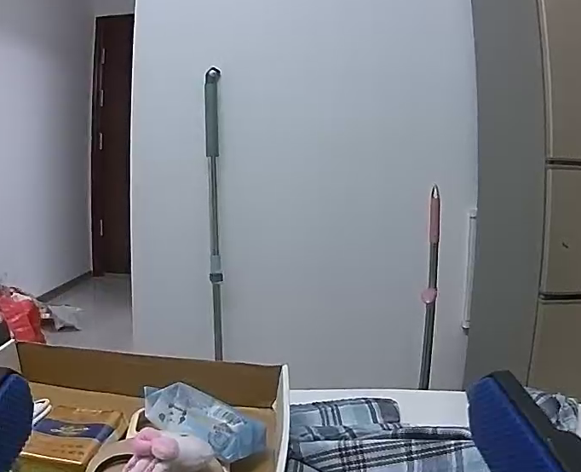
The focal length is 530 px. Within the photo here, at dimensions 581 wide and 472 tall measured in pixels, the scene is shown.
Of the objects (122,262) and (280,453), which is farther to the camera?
(122,262)

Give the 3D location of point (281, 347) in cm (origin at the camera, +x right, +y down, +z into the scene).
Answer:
(-2.2, 30.7, 142.6)

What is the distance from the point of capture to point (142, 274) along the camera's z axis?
141.5 cm

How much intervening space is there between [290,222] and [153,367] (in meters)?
1.002

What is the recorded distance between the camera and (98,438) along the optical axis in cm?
30.5

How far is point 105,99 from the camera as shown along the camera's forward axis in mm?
3932

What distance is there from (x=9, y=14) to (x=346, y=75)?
2375mm

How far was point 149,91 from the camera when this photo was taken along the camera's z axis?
1.357 metres

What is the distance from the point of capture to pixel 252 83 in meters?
1.348

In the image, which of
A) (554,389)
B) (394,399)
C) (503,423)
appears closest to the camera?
(503,423)

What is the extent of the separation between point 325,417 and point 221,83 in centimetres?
111.3

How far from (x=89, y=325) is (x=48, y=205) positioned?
3.177 feet

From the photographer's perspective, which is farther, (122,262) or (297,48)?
(122,262)

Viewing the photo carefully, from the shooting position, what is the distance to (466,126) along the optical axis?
1343 millimetres

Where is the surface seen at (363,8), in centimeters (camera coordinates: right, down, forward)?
(20.6, -61.2, 131.4)

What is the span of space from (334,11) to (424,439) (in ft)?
4.067

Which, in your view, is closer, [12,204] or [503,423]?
[503,423]

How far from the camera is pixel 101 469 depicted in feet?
0.852

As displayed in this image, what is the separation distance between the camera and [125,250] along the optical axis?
160.27 inches

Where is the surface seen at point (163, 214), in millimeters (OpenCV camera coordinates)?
(-345, -59, 1393)

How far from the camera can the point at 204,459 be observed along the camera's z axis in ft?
0.852

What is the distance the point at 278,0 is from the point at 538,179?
0.830m

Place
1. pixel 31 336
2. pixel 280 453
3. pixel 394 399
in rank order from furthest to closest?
pixel 31 336 > pixel 394 399 > pixel 280 453
